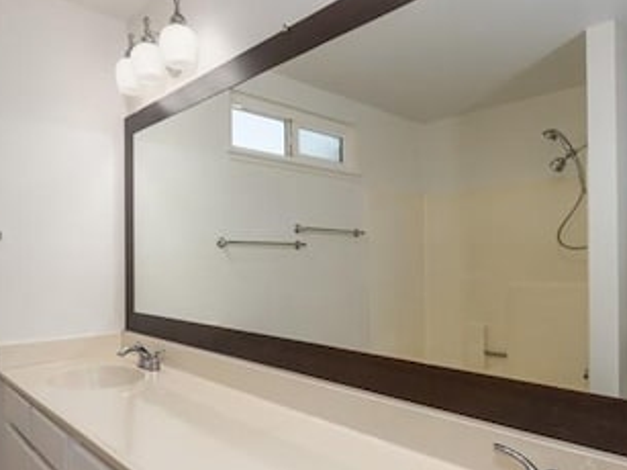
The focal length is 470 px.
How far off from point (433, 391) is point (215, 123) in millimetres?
1245

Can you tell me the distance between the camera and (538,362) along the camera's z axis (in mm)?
1043

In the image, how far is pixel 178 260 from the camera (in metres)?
1.99

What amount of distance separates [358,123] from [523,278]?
2.06 ft

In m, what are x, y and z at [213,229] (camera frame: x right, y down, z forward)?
(-0.42, -0.02, 1.87)

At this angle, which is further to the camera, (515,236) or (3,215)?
(3,215)

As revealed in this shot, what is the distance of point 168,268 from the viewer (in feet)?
6.65

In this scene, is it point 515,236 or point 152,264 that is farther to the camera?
point 152,264

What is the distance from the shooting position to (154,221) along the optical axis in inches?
83.1

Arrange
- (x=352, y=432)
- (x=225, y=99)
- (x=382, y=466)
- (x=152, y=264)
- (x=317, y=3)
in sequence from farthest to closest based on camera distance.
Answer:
(x=152, y=264)
(x=225, y=99)
(x=317, y=3)
(x=352, y=432)
(x=382, y=466)

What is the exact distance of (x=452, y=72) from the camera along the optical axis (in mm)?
1280

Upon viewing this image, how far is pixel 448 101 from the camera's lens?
50.3 inches

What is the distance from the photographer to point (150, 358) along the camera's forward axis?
1891 mm

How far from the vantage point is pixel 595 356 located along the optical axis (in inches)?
39.0

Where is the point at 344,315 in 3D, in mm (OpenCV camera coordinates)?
(72, 238, 1386)

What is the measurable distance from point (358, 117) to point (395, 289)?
51cm

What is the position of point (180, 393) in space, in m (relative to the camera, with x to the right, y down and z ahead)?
(-0.48, 0.56, 1.59)

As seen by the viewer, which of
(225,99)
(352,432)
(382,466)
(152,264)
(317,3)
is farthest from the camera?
(152,264)

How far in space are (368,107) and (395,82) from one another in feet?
0.32

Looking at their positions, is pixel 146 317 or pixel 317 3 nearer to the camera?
pixel 317 3

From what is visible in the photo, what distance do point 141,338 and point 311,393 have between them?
1074 mm

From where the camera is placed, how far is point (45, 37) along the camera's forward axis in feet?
6.69

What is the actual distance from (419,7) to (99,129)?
5.17 ft
